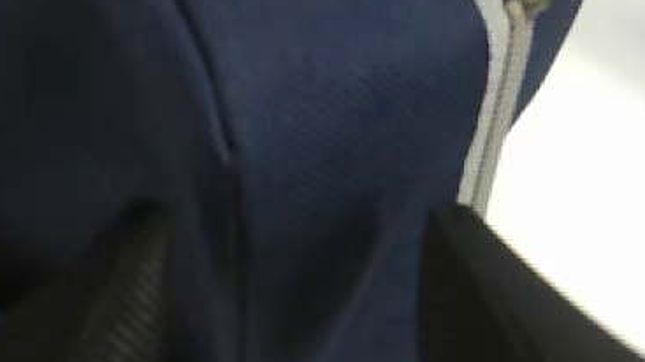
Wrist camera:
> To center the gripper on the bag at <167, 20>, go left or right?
left
